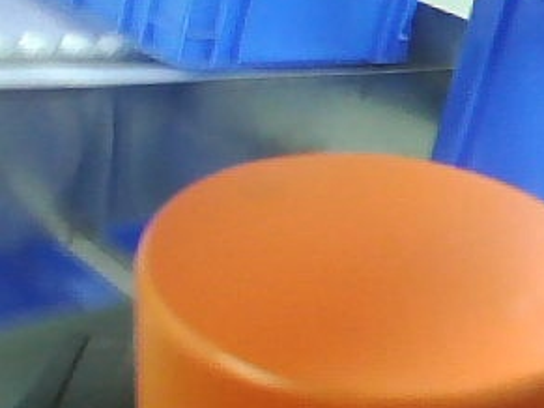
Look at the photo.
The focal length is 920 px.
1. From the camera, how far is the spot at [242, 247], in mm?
Roughly 85 millimetres from the viewpoint.
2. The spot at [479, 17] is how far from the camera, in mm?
It's 520 millimetres away.
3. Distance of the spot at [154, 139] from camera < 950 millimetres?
yes
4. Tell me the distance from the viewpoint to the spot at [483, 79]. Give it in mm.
The depth is 530 millimetres.
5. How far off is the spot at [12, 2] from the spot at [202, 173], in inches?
Around 12 inches, point to point.
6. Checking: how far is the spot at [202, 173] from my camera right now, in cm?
Around 63 centimetres.
